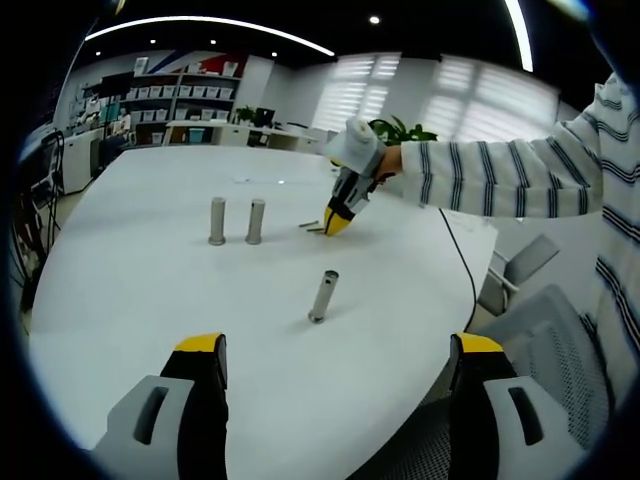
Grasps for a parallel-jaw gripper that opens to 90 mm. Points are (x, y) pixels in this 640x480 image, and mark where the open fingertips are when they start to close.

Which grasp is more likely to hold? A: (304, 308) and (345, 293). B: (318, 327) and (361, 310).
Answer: A

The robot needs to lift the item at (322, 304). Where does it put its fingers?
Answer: [[307, 290], [340, 302]]

